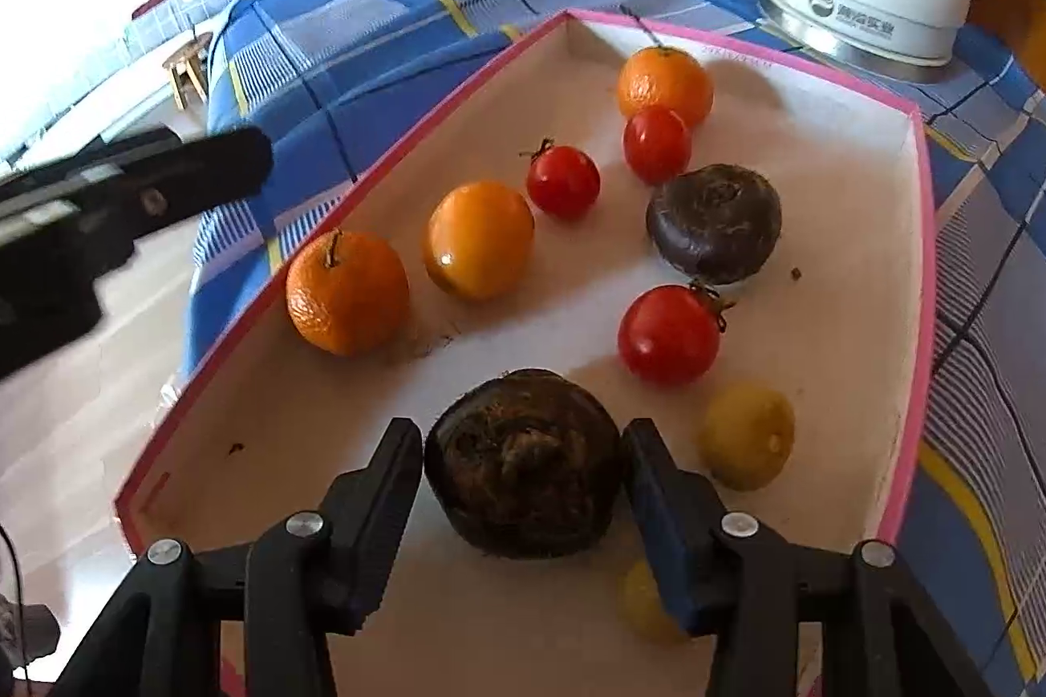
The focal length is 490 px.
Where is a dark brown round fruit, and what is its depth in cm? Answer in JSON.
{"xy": [524, 476], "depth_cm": 9.6}
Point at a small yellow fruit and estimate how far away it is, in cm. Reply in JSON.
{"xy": [748, 436], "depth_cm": 10.4}
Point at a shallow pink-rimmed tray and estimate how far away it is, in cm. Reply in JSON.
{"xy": [925, 252], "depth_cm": 11.9}
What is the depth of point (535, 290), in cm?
16.3
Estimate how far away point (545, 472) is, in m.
0.096
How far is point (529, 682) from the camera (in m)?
0.096
